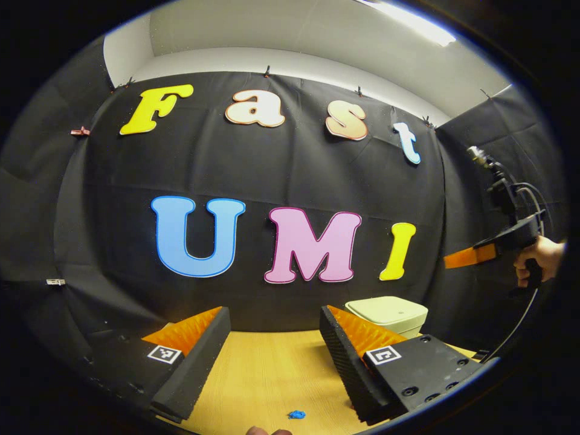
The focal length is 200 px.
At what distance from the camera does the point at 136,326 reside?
505 millimetres

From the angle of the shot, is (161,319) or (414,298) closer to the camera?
(161,319)

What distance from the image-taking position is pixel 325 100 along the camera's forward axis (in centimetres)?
67.0

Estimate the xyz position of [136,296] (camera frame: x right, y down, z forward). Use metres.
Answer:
(-0.601, 0.357, 0.522)

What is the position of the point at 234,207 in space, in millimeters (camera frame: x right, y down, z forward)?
(-178, -37, 598)

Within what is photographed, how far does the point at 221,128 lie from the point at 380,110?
73.2 centimetres

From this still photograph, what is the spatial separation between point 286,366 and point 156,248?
0.619 m

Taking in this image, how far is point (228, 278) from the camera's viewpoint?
0.604m

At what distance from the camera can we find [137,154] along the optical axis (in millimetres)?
532

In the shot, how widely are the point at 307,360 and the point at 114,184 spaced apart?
3.342ft

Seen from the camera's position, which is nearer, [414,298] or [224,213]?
[224,213]

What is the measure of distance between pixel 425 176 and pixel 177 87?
4.035 ft

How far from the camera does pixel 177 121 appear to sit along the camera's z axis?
21.95 inches

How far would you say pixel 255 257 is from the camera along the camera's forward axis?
2.028 ft

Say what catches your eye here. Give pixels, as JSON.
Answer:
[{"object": "small blue scrap", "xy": [296, 414]}, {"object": "cream desktop bin", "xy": [389, 313]}, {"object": "wooden table", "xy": [259, 374]}]

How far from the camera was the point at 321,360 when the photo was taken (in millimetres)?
478

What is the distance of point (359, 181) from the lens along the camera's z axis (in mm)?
694

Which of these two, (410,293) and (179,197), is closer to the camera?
(179,197)
